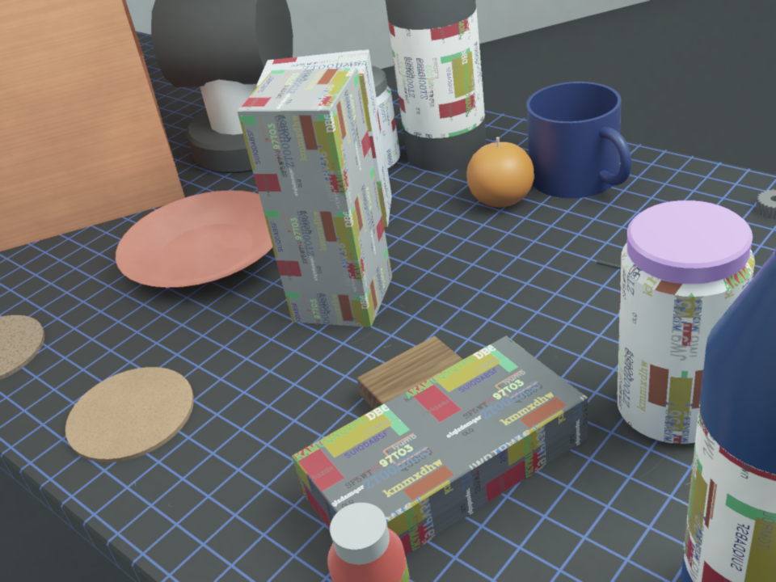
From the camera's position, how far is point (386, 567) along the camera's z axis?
0.460 m

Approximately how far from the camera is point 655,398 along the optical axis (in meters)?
0.560

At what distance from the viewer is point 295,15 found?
305.0cm

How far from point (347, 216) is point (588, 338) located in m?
0.211

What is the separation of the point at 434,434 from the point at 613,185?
1.206ft

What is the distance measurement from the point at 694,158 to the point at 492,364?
1.299 feet

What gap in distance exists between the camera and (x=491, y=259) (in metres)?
0.781

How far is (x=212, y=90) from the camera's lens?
0.954 m

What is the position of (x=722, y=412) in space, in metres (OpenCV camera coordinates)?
(0.145, 0.053, 0.376)

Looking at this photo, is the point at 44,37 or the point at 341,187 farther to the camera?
the point at 44,37

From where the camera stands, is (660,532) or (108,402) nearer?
(660,532)

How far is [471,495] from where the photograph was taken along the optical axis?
21.68 inches

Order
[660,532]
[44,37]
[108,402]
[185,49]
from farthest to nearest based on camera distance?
1. [185,49]
2. [44,37]
3. [108,402]
4. [660,532]

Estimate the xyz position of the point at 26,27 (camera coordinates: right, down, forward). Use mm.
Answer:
(-335, -244, 804)

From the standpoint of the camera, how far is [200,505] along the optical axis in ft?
1.961

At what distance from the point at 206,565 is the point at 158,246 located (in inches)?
15.51

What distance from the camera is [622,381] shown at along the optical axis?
58.5 cm

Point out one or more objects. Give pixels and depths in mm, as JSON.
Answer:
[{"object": "coaster", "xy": [129, 415], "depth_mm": 675}, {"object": "jar", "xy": [675, 309], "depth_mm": 511}]
